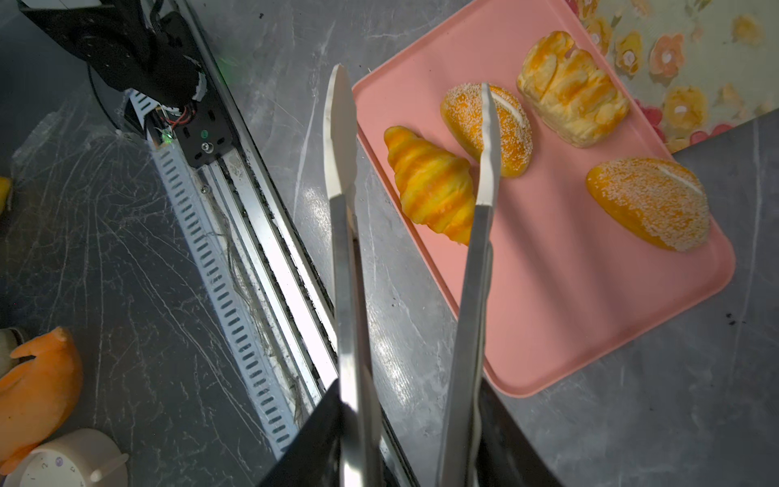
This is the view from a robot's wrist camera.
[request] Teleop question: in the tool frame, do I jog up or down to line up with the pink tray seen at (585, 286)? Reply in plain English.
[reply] To aim directly at the pink tray seen at (585, 286), the end effector must shift, in its own frame, down.
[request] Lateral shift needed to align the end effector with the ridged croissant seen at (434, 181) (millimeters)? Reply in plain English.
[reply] Compared with the fingertips, the ridged croissant seen at (434, 181) sits off to the side by 30 millimeters to the right.
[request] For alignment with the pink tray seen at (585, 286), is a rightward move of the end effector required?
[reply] Yes.
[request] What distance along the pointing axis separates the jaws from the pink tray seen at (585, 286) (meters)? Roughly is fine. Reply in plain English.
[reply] In the pointing direction, the distance still to close between the jaws and the pink tray seen at (585, 286) is 0.18 meters.
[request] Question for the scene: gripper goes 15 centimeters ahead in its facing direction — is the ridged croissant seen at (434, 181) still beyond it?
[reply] Yes.
